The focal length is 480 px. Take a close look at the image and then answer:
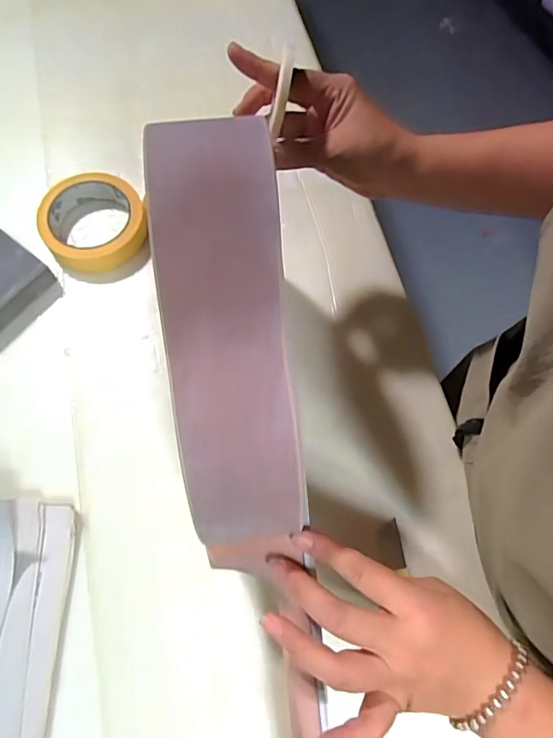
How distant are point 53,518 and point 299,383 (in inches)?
9.13

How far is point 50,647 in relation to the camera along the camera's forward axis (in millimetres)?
355

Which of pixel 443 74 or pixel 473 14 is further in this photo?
pixel 443 74

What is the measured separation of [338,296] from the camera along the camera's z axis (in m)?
0.471

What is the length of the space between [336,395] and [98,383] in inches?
8.68

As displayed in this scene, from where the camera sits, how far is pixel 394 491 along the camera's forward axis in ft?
1.337

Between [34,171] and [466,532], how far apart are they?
554mm

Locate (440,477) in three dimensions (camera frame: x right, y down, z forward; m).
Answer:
(0.139, 0.092, 0.411)

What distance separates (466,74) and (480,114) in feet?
0.586

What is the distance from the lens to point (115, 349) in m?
0.457

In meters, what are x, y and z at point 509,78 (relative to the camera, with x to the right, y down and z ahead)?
(0.808, -1.006, 1.675)

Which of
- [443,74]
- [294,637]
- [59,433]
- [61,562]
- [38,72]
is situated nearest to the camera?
[294,637]

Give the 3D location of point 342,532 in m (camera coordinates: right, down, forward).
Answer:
(0.054, 0.133, 0.393)

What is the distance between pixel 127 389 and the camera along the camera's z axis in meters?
0.445

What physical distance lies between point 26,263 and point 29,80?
0.278 m

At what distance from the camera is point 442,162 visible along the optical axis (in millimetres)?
339

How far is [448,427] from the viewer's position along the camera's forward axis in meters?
0.426

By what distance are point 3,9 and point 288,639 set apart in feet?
2.615

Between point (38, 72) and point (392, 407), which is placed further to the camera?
point (38, 72)

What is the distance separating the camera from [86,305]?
1.542 feet

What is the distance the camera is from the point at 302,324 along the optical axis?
18.04 inches

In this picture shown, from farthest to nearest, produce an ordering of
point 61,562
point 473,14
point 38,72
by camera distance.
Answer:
point 473,14
point 38,72
point 61,562

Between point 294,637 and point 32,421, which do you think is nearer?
point 294,637
